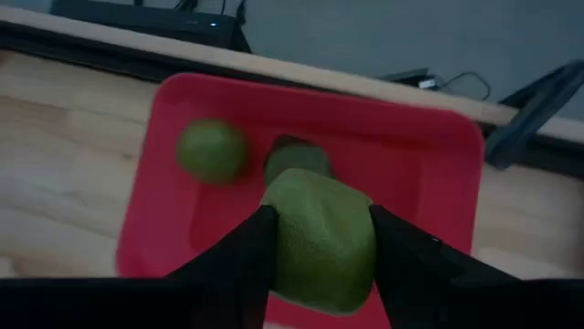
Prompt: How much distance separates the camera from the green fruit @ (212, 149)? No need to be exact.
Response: 0.18 m

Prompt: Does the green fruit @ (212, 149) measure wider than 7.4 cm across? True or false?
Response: false

